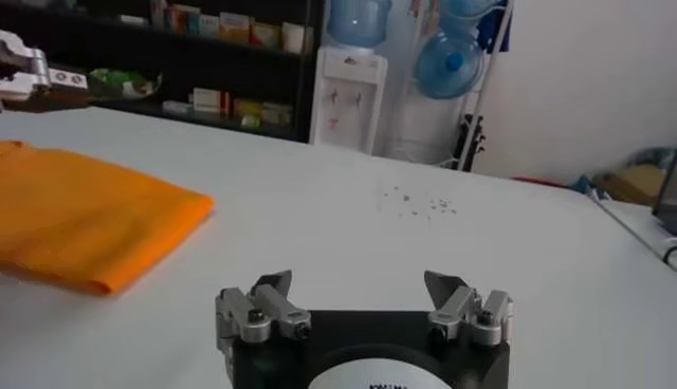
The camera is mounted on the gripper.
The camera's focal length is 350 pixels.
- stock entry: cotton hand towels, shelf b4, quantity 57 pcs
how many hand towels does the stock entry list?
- 57 pcs
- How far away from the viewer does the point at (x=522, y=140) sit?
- 188.1cm.
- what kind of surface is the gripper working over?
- it's a plain white tabletop with a few dark specks on it.
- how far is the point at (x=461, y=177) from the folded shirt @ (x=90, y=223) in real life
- 54.6cm.
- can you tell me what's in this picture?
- a gripper's open jaws face a white table with a folded orange cloth on the left, and there's a water dispenser and dark shelves in the background.
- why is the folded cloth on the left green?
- it's not green, it's orange
